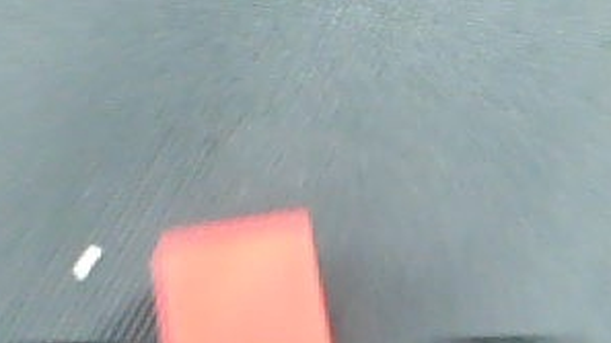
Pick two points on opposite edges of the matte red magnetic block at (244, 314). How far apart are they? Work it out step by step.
True span ~ 3.9 cm
Opposite edges: (157, 328), (328, 301)
Span in pixels = sqrt((328 - 157)**2 + (328 - 301)**2) = 173 px
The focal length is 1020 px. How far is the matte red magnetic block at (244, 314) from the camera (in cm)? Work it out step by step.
Distance from the camera = focal length * true span / span in pixels = 1020 * 3.9 / 173 = 23.0 cm
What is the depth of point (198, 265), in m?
0.23
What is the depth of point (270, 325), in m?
0.23
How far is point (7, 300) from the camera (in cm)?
26.4
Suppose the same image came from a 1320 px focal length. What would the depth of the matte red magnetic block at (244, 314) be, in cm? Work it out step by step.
Distance from the camera = focal length * true span / span in pixels = 1320 * 3.9 / 173 = 29.8 cm
